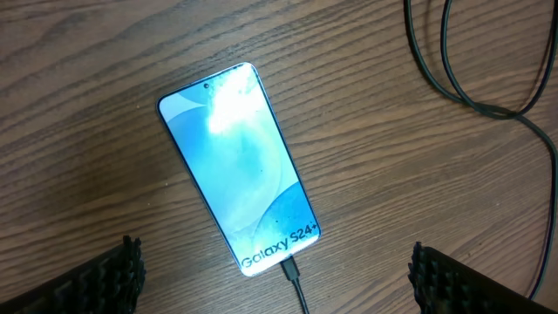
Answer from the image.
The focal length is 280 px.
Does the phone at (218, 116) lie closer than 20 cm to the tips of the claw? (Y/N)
Y

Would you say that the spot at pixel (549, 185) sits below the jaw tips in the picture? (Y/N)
N

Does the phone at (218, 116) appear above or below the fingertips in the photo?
above

